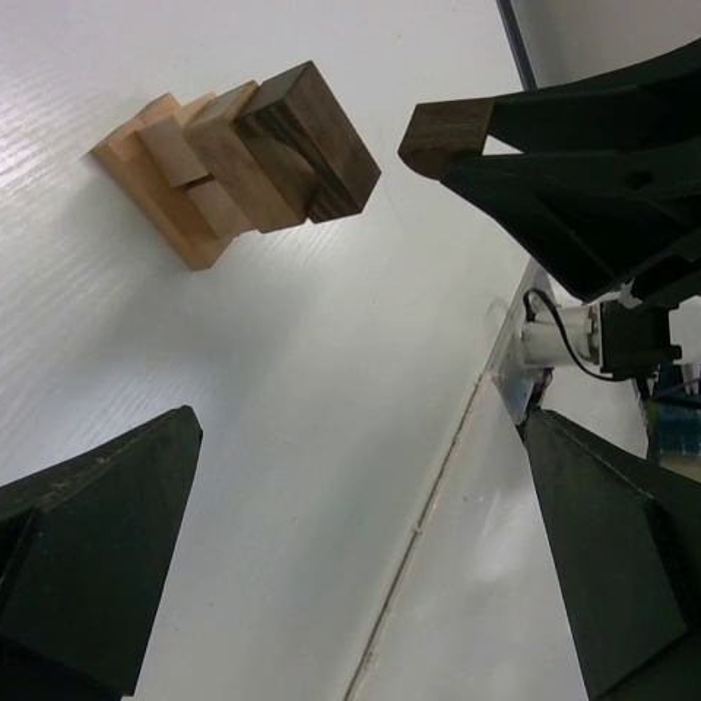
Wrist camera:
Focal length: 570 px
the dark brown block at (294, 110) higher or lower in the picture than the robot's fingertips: Higher.
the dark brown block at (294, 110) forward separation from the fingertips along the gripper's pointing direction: 13.6 cm.
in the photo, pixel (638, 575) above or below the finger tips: Below.
